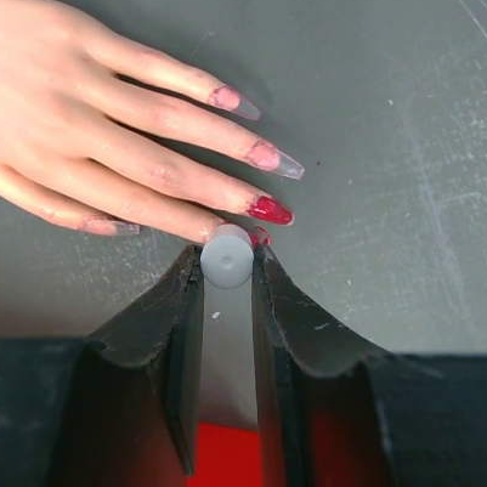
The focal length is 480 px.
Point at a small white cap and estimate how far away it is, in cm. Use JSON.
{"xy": [227, 253], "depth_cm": 12.2}
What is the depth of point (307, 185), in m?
0.208
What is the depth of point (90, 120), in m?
0.181
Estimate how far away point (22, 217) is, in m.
0.228
